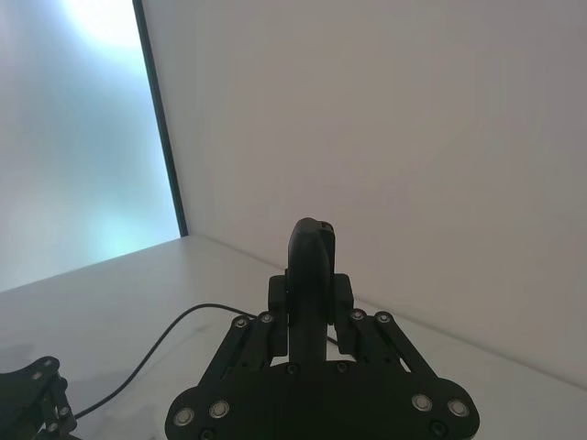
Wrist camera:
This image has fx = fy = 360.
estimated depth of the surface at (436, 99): 15 inches
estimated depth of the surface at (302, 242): 6 inches
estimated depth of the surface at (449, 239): 16 inches
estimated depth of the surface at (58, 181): 31 inches
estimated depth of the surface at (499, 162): 14 inches
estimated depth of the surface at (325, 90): 20 inches
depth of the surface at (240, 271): 28 inches
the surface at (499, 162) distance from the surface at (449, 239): 4 inches
